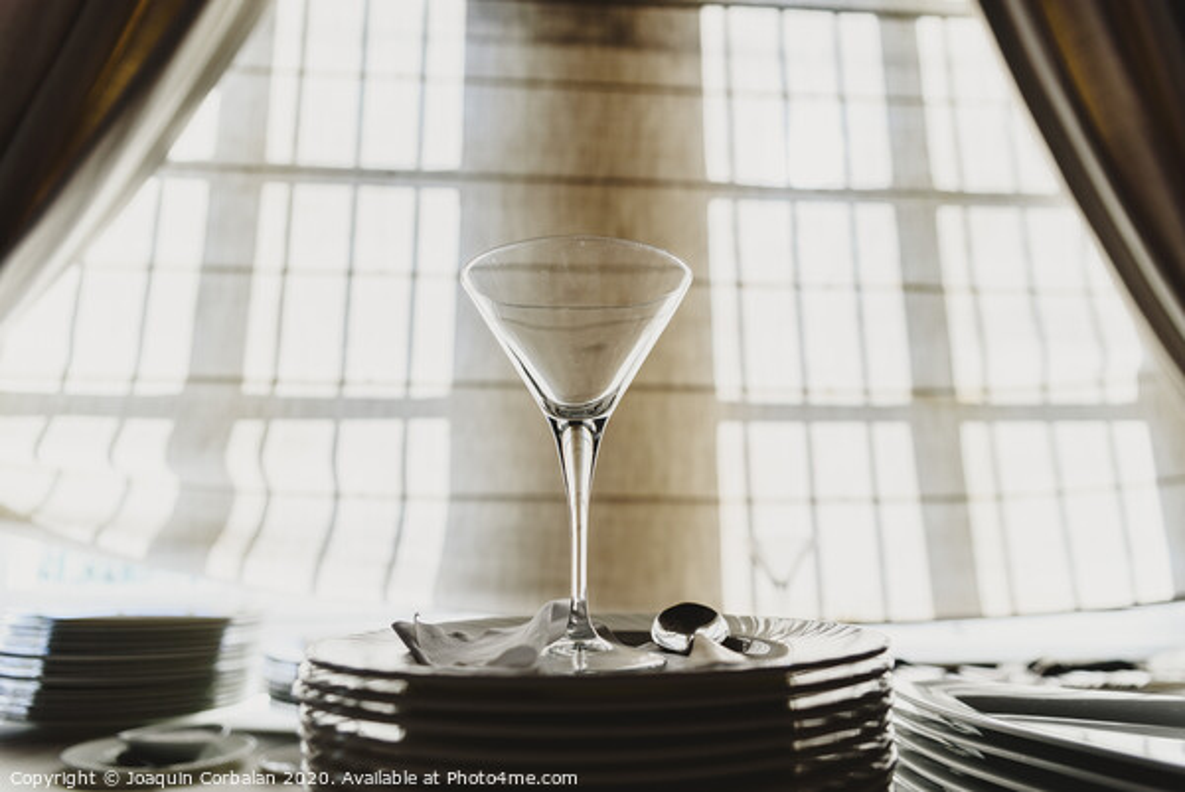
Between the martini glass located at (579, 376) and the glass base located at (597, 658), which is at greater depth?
the martini glass

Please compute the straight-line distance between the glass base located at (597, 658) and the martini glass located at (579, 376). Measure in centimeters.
12.4 centimeters

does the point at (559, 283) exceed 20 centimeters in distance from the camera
yes

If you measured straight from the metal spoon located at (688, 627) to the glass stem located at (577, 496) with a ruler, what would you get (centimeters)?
7.8 centimeters

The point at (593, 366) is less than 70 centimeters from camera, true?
yes

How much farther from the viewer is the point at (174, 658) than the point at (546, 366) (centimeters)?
16.6 centimeters

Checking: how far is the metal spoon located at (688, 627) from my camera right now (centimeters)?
37.9 centimeters

